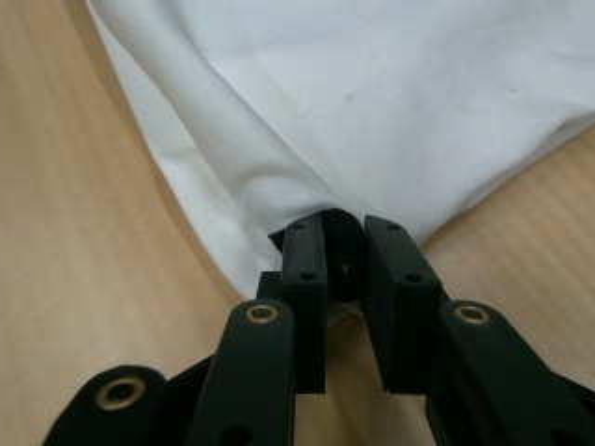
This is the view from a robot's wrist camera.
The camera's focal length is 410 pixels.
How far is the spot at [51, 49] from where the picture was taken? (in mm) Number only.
163
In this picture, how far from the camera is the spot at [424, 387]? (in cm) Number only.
7.4
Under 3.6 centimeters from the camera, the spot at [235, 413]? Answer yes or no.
No
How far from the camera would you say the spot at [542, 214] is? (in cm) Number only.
12.3
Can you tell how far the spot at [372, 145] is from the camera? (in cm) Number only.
11.4
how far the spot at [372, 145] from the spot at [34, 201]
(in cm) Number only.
10.7
